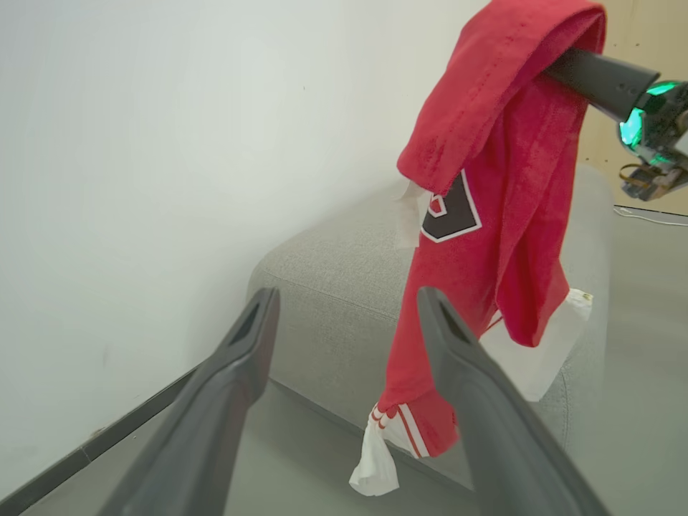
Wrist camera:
**Compare pixel <612, 446> with pixel <49, 170>: which one is closer to the camera?**
Pixel <49, 170>.

**Which object lies further away from the lens, pixel <275, 34> or pixel <273, 492>?**
Pixel <275, 34>.

**Say which is nearer to the lens: pixel <62, 340> or pixel <644, 25>.**
Pixel <62, 340>.

